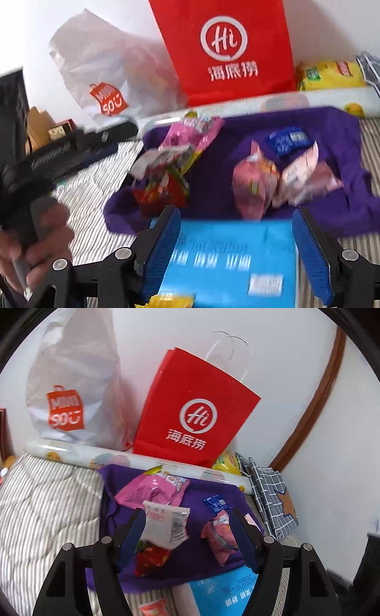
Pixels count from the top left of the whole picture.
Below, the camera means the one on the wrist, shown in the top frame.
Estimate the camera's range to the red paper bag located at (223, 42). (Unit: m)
0.359 m.
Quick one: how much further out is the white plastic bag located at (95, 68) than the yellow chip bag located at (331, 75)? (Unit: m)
0.060 m.
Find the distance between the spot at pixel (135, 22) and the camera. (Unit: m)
0.496 m.
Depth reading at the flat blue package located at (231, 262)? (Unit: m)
0.171 m.
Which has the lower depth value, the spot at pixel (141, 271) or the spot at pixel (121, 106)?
The spot at pixel (141, 271).
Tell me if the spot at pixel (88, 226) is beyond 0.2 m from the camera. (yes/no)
Yes.
